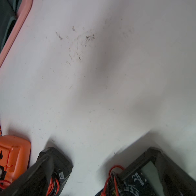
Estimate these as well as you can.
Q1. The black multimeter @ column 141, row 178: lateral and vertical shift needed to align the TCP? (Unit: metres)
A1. Jog 0.045 m right and 0.053 m down.

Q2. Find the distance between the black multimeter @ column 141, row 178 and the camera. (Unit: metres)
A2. Roughly 0.132 m.

